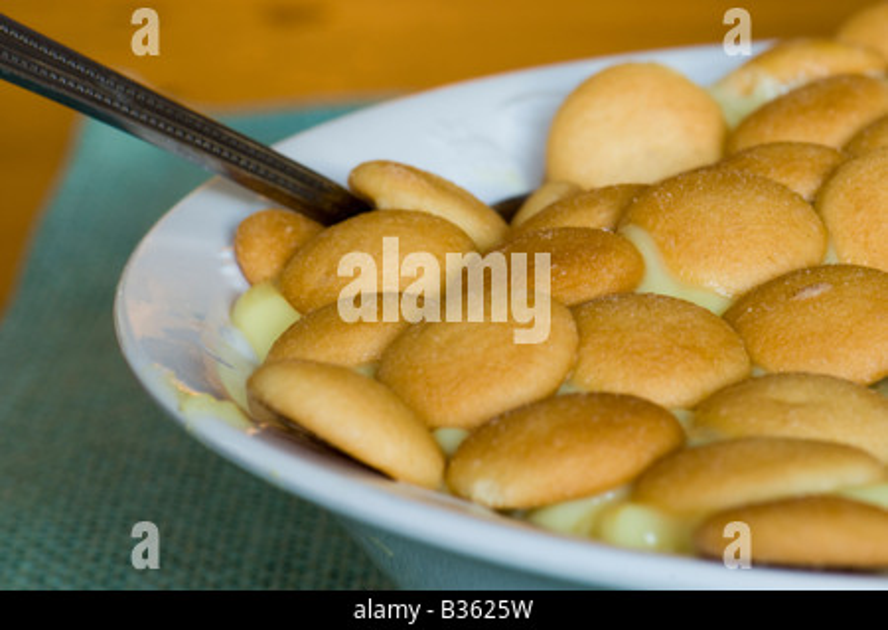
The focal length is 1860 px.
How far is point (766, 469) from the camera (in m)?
0.291
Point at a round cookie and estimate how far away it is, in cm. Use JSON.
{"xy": [561, 451], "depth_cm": 30.3}
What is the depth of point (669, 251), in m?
0.365
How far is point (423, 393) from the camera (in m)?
0.330
